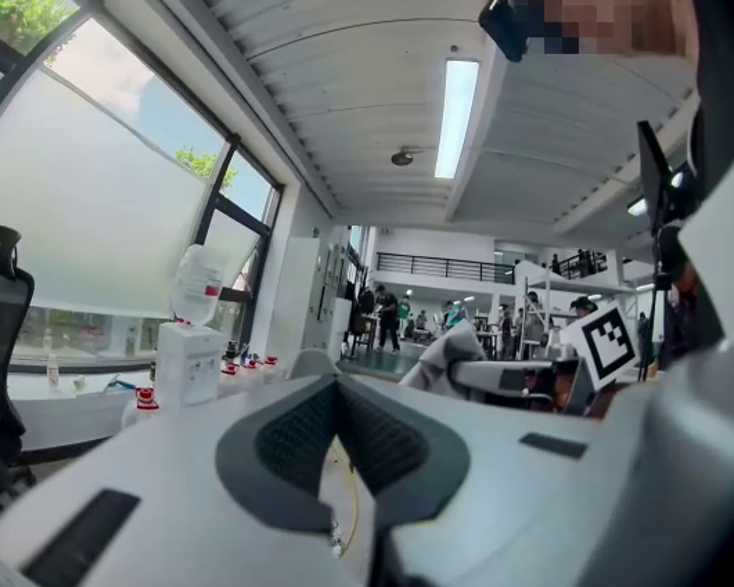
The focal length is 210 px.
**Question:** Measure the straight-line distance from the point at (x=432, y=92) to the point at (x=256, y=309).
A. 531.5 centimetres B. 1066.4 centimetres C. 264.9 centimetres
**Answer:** C. 264.9 centimetres

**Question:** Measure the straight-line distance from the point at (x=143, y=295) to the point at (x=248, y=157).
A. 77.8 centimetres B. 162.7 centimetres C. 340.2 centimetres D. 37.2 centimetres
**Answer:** B. 162.7 centimetres

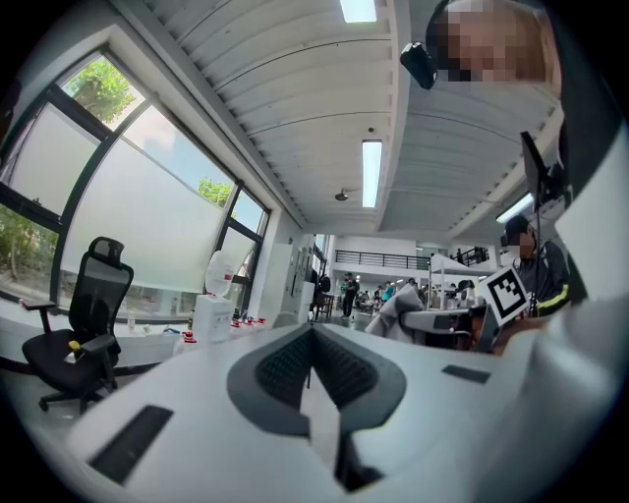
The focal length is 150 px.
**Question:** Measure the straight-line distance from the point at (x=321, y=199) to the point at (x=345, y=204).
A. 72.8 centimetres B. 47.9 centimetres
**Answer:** B. 47.9 centimetres

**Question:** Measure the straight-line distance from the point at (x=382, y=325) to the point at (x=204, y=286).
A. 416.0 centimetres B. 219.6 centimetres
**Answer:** B. 219.6 centimetres

